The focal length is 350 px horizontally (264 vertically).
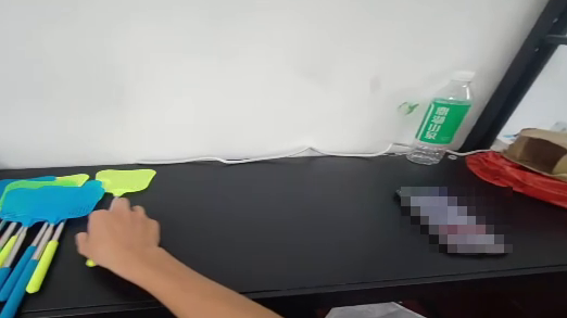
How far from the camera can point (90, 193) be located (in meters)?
0.51

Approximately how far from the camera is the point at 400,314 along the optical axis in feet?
3.89

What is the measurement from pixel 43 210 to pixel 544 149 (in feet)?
2.91

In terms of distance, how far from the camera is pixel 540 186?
64.6 centimetres

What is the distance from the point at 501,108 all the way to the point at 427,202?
394mm

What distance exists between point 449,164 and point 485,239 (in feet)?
1.00

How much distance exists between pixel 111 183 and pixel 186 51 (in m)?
0.33

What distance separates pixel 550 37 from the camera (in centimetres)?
69.9

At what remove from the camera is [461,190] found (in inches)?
26.90

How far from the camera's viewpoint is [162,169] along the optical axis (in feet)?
2.11

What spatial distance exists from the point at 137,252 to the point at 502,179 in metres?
0.64

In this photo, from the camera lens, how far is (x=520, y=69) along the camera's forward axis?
742mm

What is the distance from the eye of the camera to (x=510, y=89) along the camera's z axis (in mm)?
773

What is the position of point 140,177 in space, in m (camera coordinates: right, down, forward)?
(-0.264, 0.045, 0.596)

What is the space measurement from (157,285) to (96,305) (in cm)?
10.3

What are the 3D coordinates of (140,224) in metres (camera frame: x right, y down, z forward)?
(-0.171, 0.103, 0.380)

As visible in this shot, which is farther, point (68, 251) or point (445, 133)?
point (445, 133)

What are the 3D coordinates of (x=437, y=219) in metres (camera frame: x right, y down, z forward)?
(0.213, 0.118, 0.535)

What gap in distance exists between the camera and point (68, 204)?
18.77 inches
